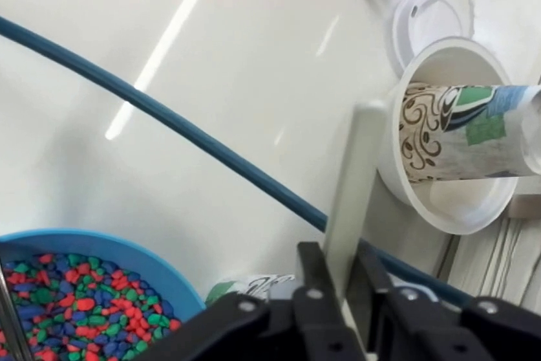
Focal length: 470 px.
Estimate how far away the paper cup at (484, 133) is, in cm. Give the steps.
Actual span ≈ 6.6 cm
Edge pixels: (484, 86), (484, 178)
Apparent span = 178 - 86 = 92 px
Depth = focal length * actual span / apparent span = 470 * 6.6 / 92 = 33.7 cm
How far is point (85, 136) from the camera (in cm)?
29.4
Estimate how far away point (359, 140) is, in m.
0.14
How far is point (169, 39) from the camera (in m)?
0.32
